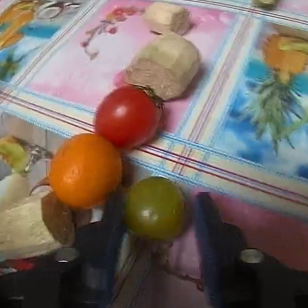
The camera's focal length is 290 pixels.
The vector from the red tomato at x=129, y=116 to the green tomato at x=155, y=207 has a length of four centimetres.
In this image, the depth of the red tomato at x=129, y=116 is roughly thirteen centimetres.
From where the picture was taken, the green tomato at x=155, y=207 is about eleven centimetres away.
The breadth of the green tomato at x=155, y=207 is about three centimetres.
